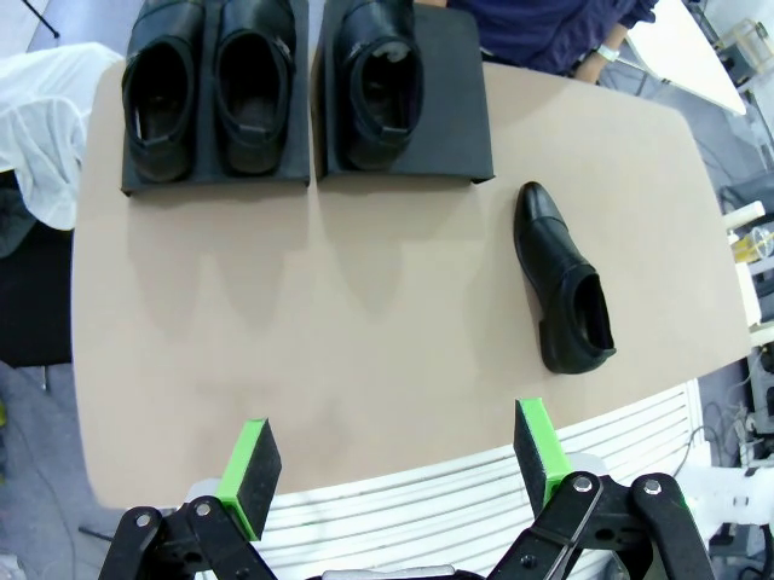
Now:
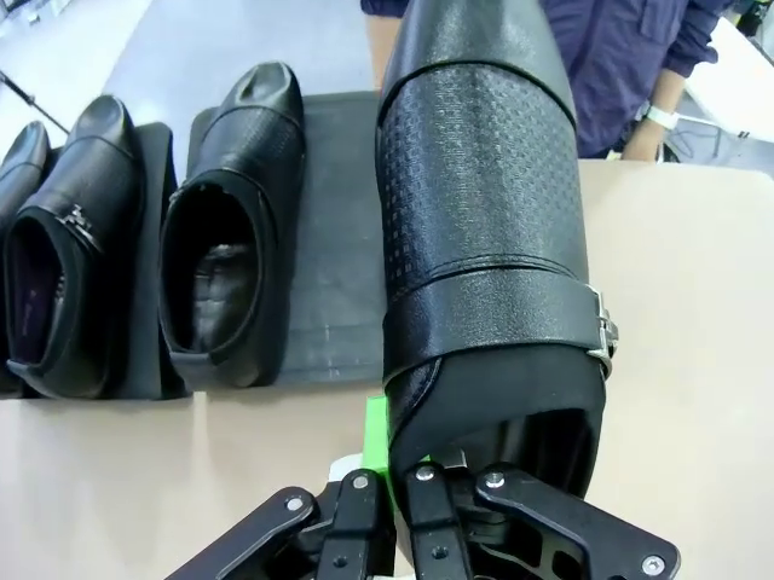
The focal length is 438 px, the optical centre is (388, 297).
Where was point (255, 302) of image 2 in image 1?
[414, 112]
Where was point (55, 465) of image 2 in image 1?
[179, 253]
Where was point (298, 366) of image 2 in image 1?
[405, 162]
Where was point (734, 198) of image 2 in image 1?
[650, 118]
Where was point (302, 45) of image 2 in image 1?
out of view
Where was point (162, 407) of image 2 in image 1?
[285, 193]
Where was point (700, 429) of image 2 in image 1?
[621, 252]
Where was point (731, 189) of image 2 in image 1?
[648, 111]
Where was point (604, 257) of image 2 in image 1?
[560, 136]
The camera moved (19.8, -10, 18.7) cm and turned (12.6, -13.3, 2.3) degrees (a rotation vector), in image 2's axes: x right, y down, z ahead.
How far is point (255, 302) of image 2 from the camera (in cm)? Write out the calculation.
In image 1: (414, 112)
Lens distortion: too large to triangulate
Depth by eye ~ 24.7 cm
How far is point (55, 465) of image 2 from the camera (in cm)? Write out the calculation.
In image 1: (179, 253)
Lens distortion: too large to triangulate
Depth by eye ~ 31.4 cm
